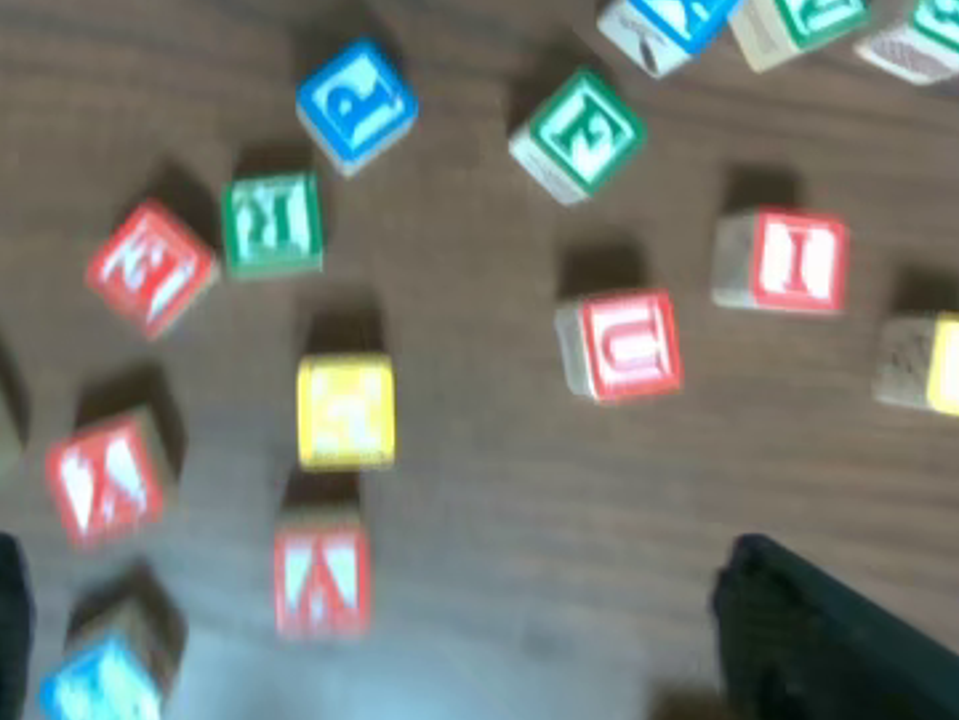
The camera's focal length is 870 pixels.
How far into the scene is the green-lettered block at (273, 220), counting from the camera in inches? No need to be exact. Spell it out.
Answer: Eleven inches.
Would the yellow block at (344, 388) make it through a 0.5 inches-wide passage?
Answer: No.
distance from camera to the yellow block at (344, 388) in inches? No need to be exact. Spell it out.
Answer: Eleven inches.
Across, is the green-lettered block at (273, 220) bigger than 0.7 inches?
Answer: Yes.
